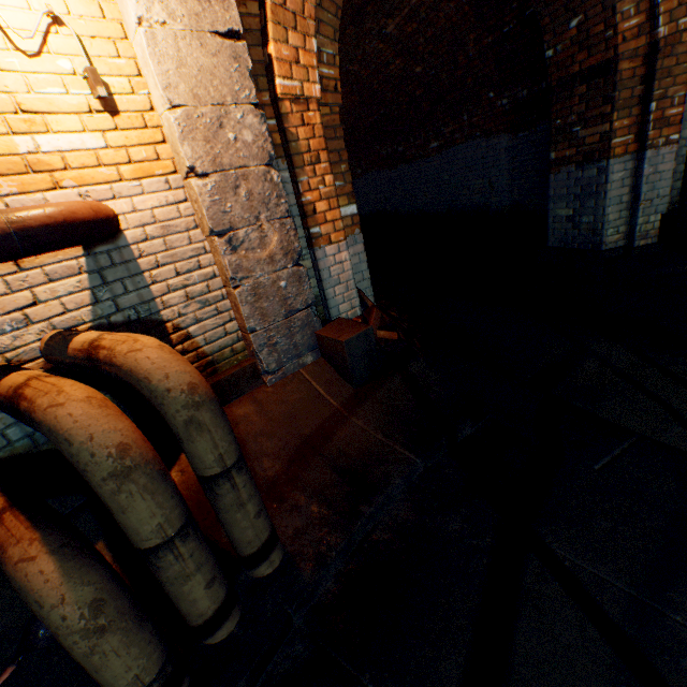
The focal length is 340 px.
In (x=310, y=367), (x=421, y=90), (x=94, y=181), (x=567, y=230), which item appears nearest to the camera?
(x=94, y=181)

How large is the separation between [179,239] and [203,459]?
5.45ft

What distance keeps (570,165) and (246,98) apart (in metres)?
4.32

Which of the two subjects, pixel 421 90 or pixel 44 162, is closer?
pixel 44 162

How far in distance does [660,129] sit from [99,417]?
5.80m

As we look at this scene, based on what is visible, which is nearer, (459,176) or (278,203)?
(278,203)

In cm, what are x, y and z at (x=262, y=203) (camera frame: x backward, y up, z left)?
(-258, 105, 61)

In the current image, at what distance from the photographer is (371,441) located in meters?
2.50

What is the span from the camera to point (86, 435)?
3.84 feet

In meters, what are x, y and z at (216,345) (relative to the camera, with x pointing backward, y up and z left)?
(-2.73, -0.01, 1.01)

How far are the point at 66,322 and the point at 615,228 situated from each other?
583 cm

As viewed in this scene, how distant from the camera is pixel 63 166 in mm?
1936

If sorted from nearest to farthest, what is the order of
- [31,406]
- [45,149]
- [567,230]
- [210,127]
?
[31,406] → [45,149] → [210,127] → [567,230]

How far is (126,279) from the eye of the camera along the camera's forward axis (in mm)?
2227

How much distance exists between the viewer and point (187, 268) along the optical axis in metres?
2.49

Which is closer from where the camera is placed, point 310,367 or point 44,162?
point 44,162

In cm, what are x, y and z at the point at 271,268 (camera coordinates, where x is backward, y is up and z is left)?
(-272, 59, 57)

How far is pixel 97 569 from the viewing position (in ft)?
3.98

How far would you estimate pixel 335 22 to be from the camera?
2809mm

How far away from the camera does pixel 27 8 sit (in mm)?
1759

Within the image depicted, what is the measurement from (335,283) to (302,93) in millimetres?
1502

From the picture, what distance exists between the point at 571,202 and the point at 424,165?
4888 mm

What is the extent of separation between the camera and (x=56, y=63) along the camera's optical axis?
1.86 m
